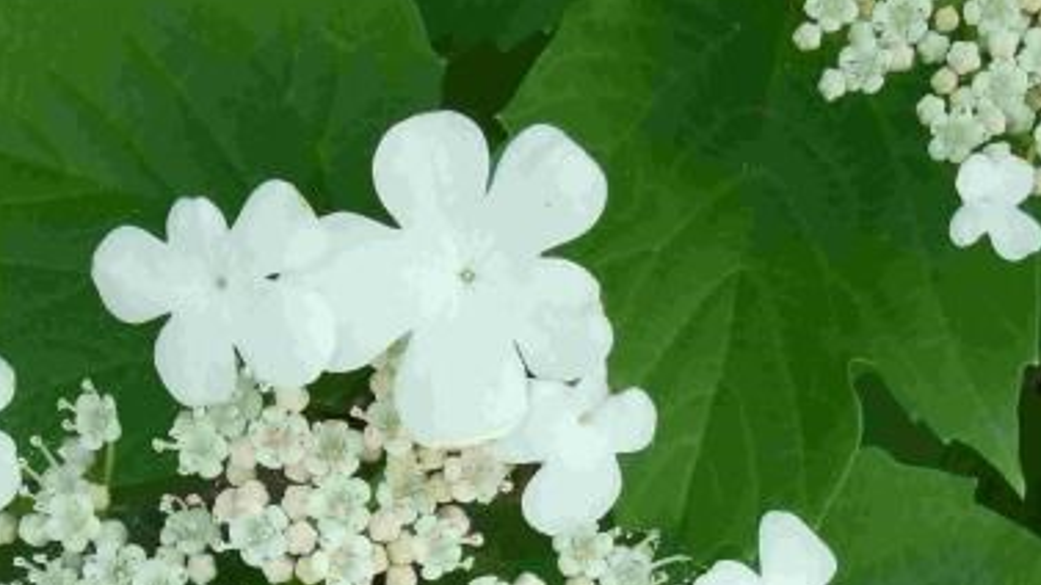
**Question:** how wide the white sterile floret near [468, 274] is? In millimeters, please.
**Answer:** 25mm

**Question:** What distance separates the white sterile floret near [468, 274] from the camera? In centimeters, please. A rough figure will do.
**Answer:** 28cm

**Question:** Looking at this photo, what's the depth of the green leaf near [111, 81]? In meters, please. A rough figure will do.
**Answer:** 0.31m

